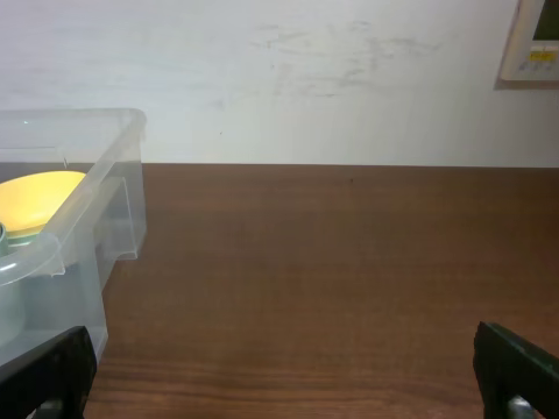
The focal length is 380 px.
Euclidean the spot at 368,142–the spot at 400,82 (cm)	10.1
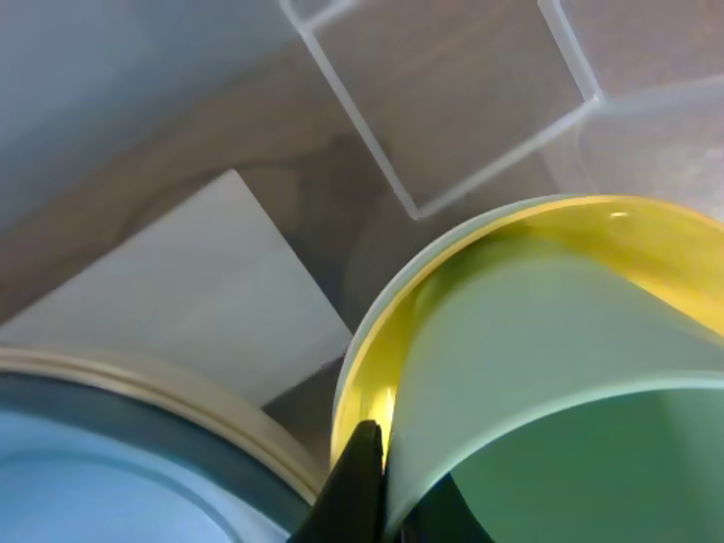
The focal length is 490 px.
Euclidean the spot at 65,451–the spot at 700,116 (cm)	23.6
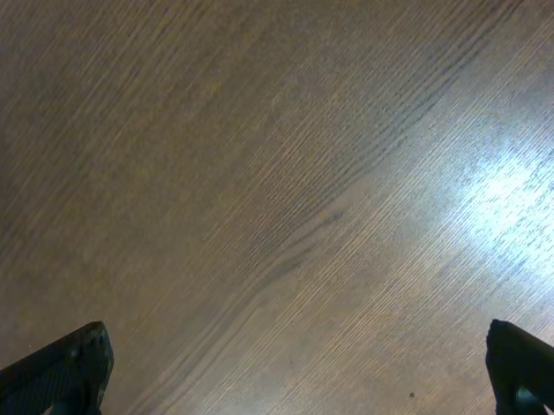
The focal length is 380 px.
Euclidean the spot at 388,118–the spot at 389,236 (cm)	9.4
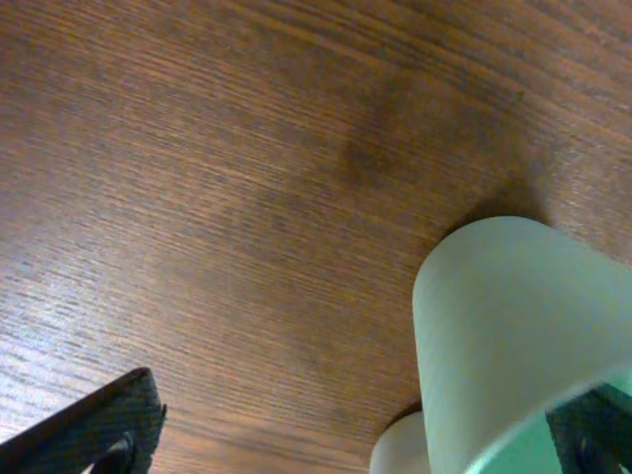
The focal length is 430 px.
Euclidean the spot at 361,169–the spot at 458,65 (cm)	4.2
